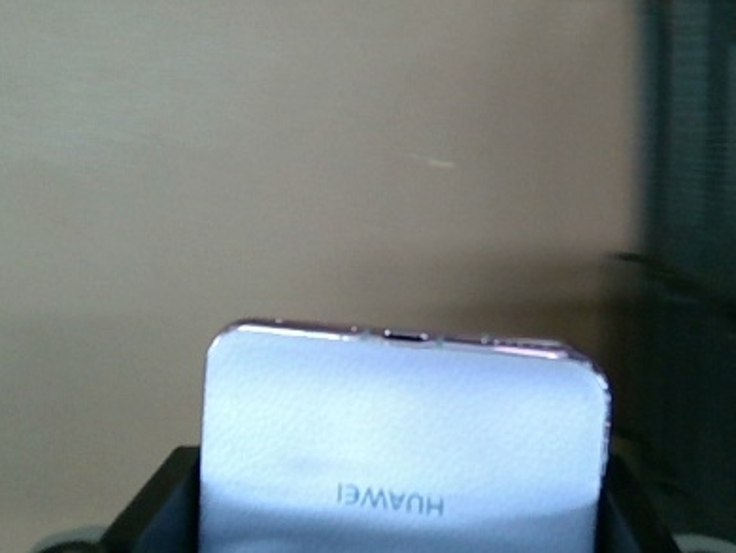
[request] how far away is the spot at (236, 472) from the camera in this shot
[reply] ~0.145 metres
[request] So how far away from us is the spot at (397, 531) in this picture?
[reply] ~0.139 metres
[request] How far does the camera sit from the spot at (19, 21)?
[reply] ~0.346 metres
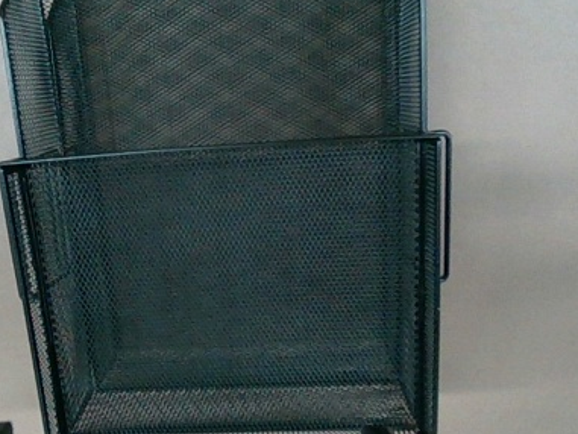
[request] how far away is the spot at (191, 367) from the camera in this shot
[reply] ~0.497 metres
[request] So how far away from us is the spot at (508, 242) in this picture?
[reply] ~0.496 metres
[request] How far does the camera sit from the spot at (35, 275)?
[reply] ~0.354 metres
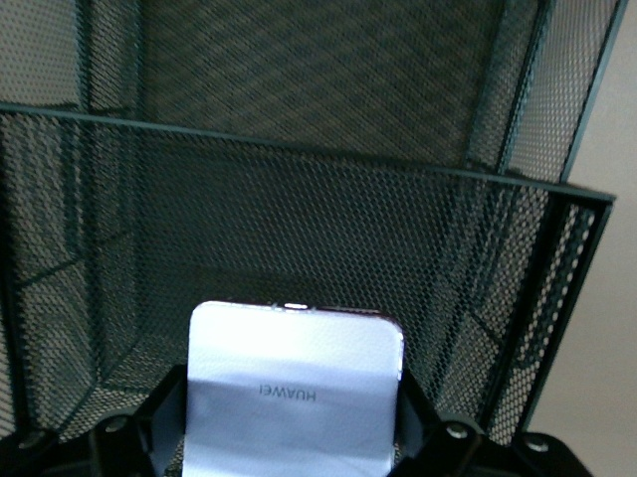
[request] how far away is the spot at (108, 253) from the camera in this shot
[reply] ~0.262 metres
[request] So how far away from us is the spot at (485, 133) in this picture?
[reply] ~0.255 metres
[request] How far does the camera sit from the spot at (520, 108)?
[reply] ~0.208 metres
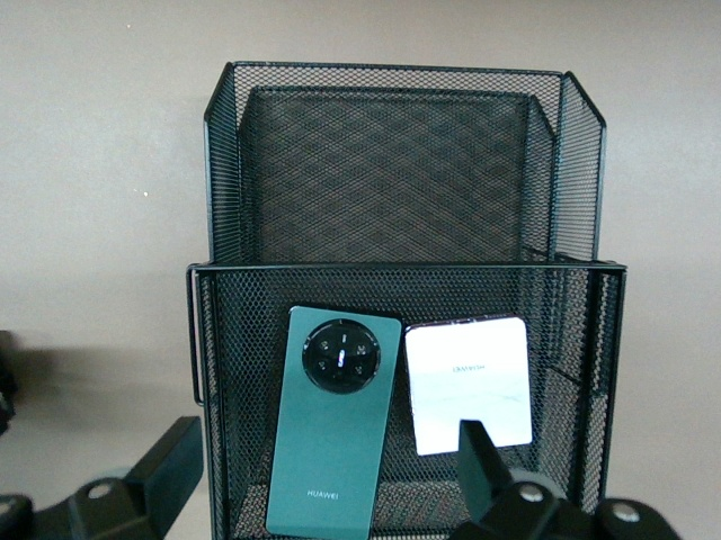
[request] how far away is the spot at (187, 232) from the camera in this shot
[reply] ~0.385 metres
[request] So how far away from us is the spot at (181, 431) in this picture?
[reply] ~0.135 metres
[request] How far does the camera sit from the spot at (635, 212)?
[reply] ~0.403 metres
